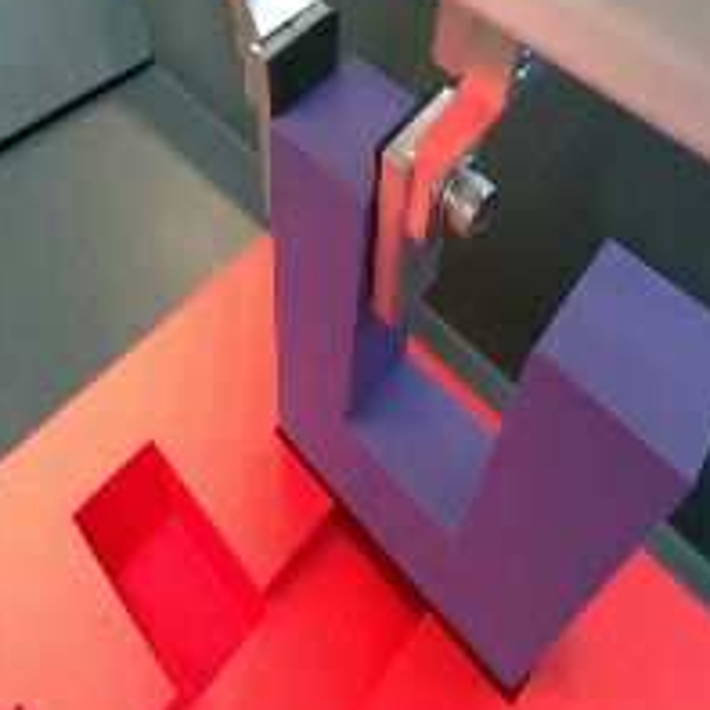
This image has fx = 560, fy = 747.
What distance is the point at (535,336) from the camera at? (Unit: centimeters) approx. 28.1 cm
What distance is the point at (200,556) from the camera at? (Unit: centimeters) approx. 23.1 cm
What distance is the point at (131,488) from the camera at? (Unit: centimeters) approx. 20.7 cm
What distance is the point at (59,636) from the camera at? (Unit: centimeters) approx. 16.8 cm
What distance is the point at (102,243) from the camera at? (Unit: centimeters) approx. 32.5 cm
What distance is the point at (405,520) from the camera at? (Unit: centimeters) approx. 17.5 cm
